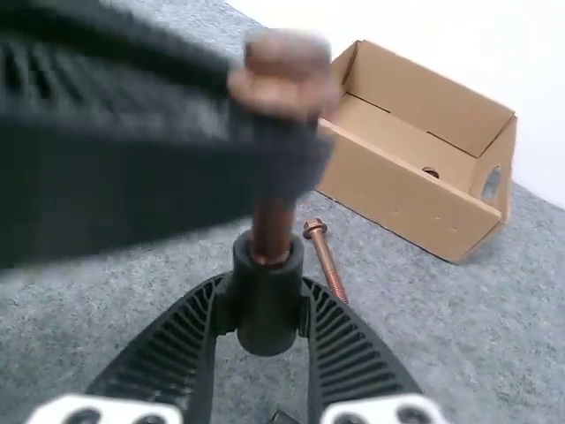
Prompt: What's the range from the camera to the black sleeve at 266,286? Round it.
Response: 11 centimetres.

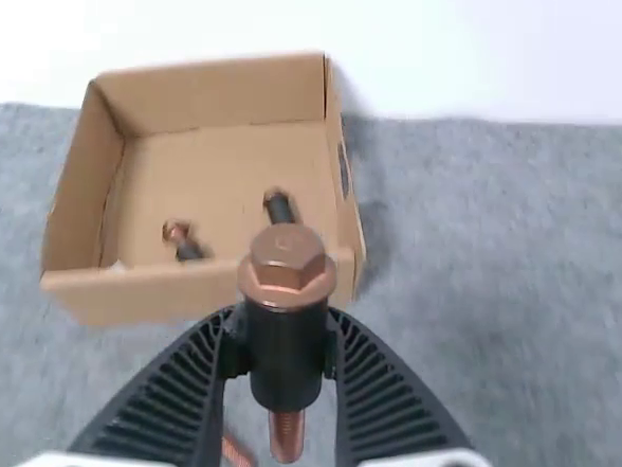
Prompt: What's the range from the camera to the short black cylindrical sleeve at 279,357? Round it.
Response: 11 centimetres.

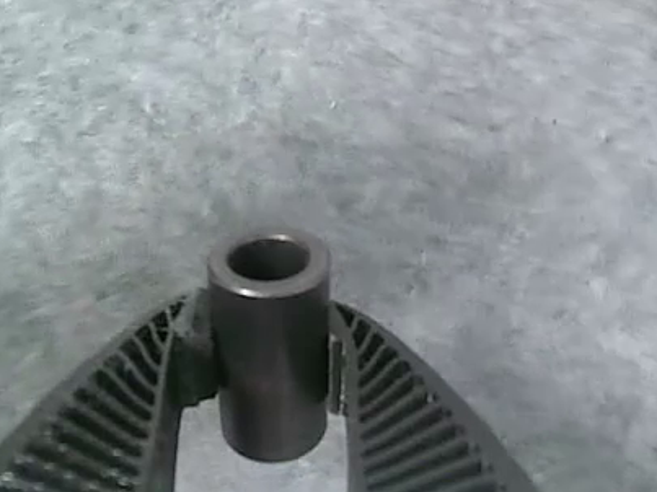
Prompt: What's the range from the camera to the upright sleeve at 269,367? Round it.
Response: 12 centimetres.

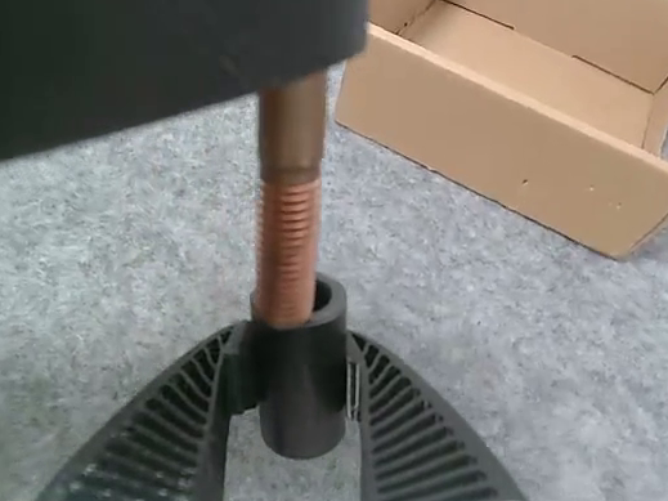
Prompt: What's the range from the camera to the sleeve at 299,376? Round it.
Response: 12 centimetres.

